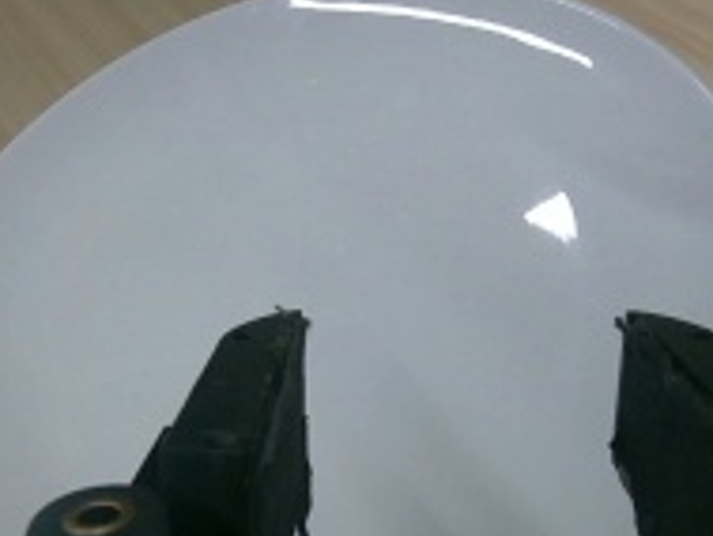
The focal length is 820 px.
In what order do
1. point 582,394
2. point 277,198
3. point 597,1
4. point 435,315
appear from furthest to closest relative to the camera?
point 597,1
point 277,198
point 435,315
point 582,394

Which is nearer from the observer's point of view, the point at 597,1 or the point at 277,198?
the point at 277,198

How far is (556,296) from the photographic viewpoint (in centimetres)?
17.9

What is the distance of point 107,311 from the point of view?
21.1 centimetres

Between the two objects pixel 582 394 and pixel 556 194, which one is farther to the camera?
pixel 556 194

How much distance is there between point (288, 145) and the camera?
0.754 ft

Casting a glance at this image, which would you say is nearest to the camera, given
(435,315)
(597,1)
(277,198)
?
(435,315)

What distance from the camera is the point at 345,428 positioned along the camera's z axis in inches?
6.87

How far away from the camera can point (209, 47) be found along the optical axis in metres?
0.24

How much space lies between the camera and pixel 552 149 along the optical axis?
20.1cm

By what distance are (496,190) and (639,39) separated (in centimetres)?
4.9

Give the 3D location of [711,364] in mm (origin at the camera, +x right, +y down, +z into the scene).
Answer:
(36, 10, 81)

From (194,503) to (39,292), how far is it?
0.16m

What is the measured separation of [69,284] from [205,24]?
0.283 feet

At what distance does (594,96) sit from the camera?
7.84 inches

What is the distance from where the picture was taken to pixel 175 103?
0.24m

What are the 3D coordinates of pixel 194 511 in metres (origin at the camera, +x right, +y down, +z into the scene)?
(-0.014, 0.021, 0.070)

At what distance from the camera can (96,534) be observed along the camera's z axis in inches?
2.62

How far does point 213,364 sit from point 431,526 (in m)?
0.08

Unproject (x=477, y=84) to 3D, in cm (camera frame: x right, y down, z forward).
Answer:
(3.2, -4.8, 21.9)

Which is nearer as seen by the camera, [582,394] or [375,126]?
[582,394]

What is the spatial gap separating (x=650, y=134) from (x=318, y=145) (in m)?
0.09

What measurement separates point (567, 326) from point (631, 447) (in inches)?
3.34
